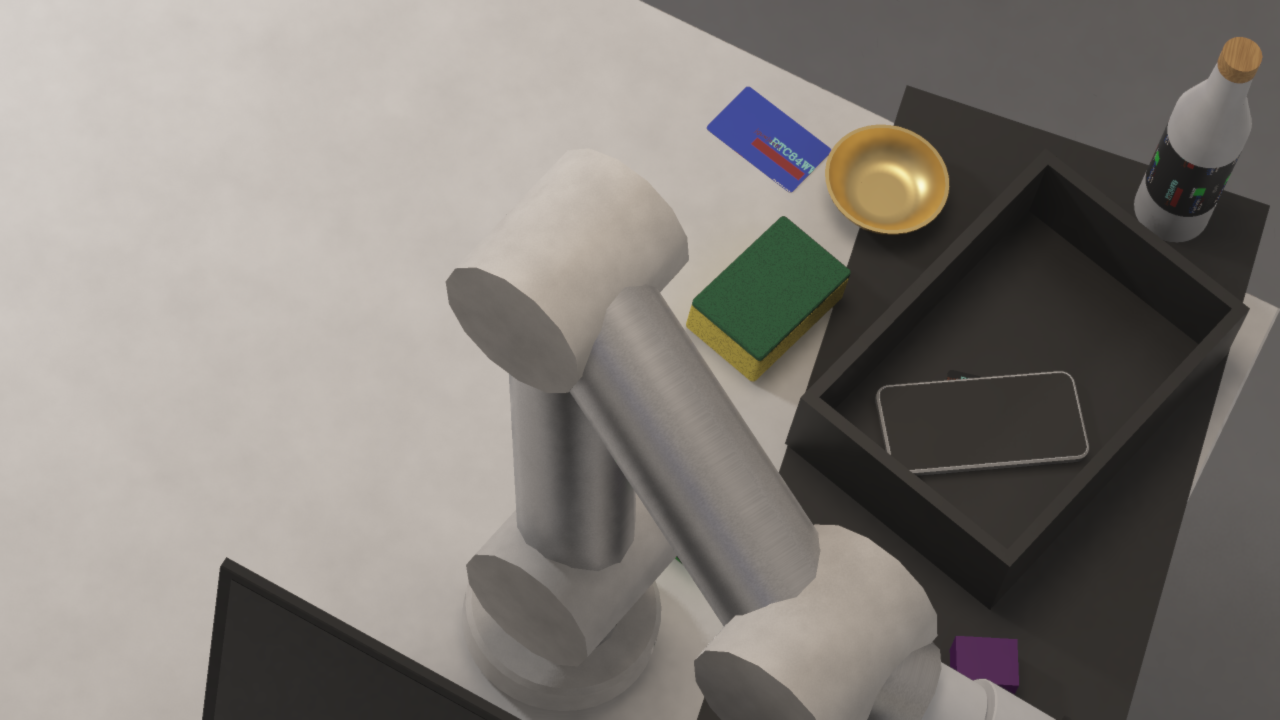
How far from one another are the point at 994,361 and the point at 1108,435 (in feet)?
0.34

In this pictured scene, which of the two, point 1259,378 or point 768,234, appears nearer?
point 768,234

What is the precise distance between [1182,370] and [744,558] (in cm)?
64.6

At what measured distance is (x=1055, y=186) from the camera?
3.62 meters

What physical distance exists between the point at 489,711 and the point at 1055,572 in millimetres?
703

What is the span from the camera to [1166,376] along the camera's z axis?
11.874 ft

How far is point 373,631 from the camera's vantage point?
3.44 metres

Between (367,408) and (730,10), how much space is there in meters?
1.31

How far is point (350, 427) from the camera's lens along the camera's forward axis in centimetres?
351.2

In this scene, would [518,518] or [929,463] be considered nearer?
[518,518]

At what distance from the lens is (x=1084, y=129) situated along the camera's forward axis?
4.73 m

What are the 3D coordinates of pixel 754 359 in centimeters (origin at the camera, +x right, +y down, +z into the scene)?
(8.6, 0.0, 354.5)

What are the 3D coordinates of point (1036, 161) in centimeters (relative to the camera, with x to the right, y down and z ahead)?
(30.3, -15.2, 361.0)

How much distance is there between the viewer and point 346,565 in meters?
3.46

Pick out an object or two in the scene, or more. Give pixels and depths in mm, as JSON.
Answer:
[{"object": "sponge", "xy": [767, 298], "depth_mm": 3563}, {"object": "card", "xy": [769, 139], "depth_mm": 3676}]

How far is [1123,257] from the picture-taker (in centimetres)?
362.6

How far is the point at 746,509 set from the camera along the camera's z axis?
3008 mm

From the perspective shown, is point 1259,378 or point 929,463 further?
point 1259,378
